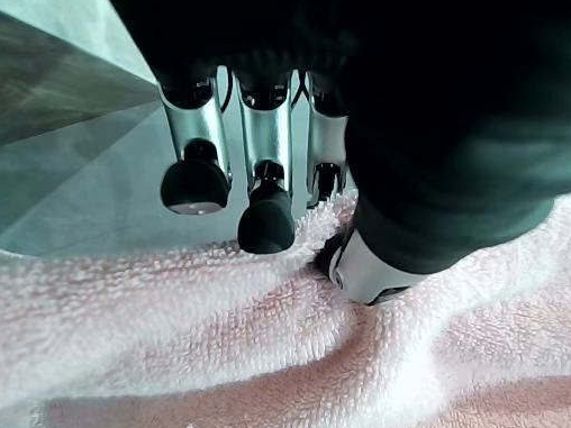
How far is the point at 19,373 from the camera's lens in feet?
0.386

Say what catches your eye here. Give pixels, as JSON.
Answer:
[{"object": "towel", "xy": [292, 393]}]

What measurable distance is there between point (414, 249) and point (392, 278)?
18mm

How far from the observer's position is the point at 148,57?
0.088 meters

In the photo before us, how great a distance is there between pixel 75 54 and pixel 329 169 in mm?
130

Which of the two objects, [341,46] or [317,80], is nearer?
[341,46]

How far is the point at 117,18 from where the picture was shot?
0.204 m

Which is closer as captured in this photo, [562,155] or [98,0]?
[562,155]

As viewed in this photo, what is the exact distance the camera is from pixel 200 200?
12.6 cm

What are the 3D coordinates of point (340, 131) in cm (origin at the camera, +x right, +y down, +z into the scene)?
(1.9, -2.9, 12.7)

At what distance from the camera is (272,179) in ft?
0.449

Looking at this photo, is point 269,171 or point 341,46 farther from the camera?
point 269,171

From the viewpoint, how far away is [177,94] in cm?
12.4

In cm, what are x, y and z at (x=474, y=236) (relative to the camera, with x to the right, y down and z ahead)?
(3.8, 0.4, 6.8)

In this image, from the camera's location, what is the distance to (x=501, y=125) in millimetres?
48

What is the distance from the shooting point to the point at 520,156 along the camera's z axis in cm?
5.0
